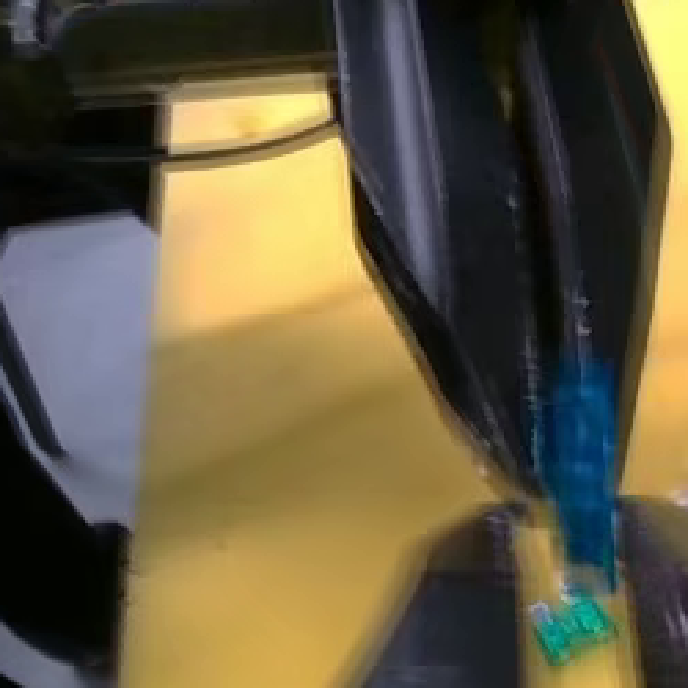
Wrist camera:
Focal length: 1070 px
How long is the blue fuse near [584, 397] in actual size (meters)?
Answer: About 0.020 m.
